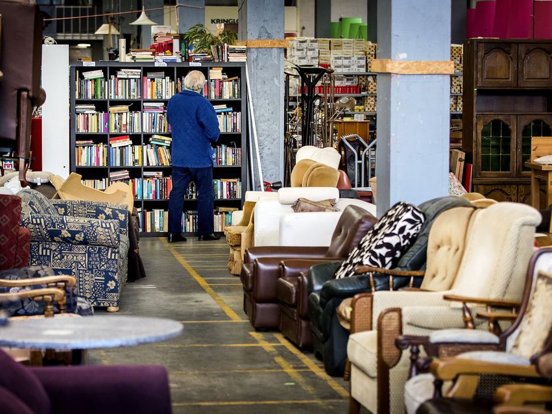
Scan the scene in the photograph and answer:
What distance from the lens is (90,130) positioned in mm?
11814

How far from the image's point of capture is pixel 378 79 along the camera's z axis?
22.0ft

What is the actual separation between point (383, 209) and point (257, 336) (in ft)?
4.34

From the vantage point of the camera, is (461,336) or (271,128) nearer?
(461,336)

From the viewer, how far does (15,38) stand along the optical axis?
16.5ft

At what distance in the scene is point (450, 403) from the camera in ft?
9.95

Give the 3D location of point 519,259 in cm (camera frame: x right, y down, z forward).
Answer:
(107, 23, 399)

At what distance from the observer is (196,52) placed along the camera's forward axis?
12.2 m

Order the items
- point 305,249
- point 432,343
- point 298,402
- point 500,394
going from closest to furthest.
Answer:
point 500,394, point 432,343, point 298,402, point 305,249

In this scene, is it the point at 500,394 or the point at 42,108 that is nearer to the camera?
the point at 500,394

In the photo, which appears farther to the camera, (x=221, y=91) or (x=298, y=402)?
(x=221, y=91)

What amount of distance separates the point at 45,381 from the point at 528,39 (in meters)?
10.4

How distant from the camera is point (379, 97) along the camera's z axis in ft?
22.0

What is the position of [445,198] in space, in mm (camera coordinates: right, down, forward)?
(964, -46, 5159)

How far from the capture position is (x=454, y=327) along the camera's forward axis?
4104 mm

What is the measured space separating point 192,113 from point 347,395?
672 centimetres

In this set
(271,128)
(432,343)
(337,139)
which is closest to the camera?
(432,343)

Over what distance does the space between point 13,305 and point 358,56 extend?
1279cm

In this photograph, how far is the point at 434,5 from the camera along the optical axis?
6262 mm

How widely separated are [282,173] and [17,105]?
6.80m

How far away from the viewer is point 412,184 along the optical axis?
21.0 ft

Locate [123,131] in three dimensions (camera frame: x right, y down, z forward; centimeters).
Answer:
(-198, -98, 1188)

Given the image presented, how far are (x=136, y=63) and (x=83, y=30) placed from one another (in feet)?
47.0
